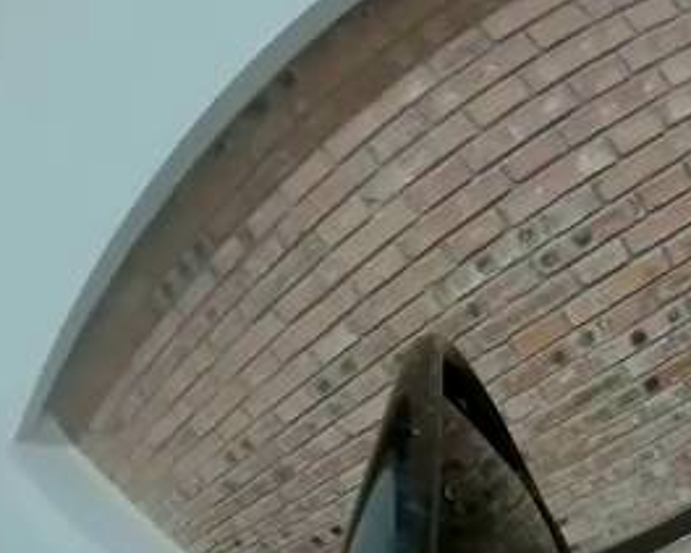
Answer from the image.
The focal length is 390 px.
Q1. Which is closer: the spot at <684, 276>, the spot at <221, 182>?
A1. spot at <684, 276>

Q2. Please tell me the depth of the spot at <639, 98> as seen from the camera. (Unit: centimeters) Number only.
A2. 62.4

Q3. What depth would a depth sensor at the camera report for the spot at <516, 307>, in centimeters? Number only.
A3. 72.6

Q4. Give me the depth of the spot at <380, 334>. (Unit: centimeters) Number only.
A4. 80.2

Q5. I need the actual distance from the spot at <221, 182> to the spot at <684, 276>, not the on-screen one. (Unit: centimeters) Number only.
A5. 92.9

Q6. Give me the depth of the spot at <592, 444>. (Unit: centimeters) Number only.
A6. 70.8

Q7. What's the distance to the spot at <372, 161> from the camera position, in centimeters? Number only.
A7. 76.3

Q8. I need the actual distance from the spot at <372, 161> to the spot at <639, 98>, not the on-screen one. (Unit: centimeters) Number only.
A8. 49.5

